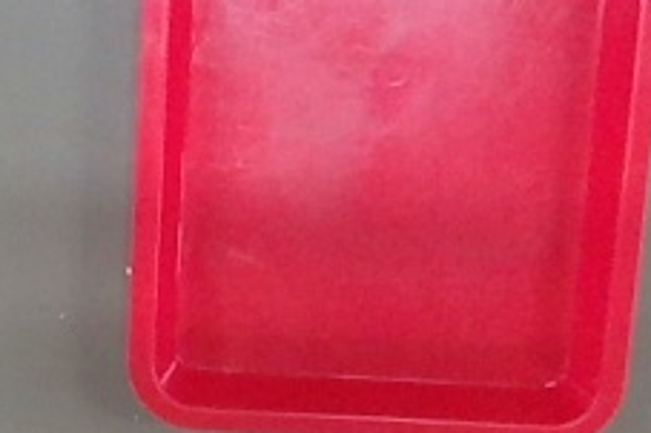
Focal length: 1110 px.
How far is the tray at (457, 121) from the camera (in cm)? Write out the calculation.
Real size ≈ 25.9 cm
Edge pixels: (142, 103), (649, 133)
Size in pixels = sqrt((649 - 142)^2 + (133 - 103)^2) = 508 px
Distance = focal length * real size / size in pixels = 1110 * 25.9 / 508 = 56.6 cm
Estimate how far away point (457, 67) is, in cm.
58.8
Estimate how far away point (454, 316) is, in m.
0.609
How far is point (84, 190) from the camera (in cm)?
60.1
